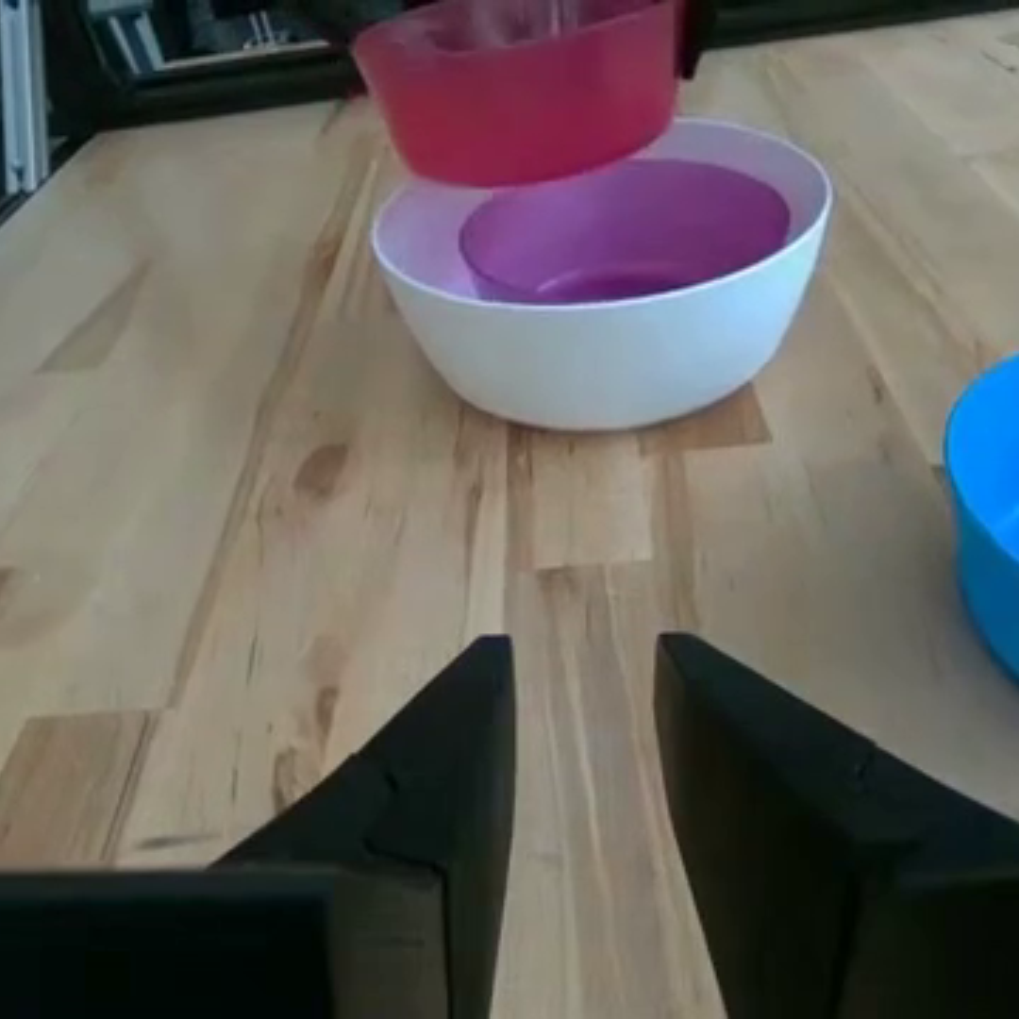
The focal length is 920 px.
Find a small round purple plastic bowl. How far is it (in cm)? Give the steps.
Position in the image: (641, 227)
Edges: (472, 270), (779, 193)
Span in the image = √((779 - 472)² + (270 - 193)²) = 317 px
Physical span ≈ 12.4 cm
Depth = focal length × physical span / span in the image = 920 × 12.4 / 317 = 36.0 cm
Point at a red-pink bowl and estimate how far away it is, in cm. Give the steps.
Position in the image: (527, 111)
Edges: (372, 93), (675, 93)
Span in the image = 675 - 372 = 303 px
Physical span ≈ 10.0 cm
Depth = focal length × physical span / span in the image = 920 × 10.0 / 303 = 30.4 cm
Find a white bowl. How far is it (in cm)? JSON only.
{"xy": [601, 366], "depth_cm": 29.6}
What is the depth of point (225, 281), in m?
0.46
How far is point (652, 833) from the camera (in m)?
0.21
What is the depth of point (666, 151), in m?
0.38
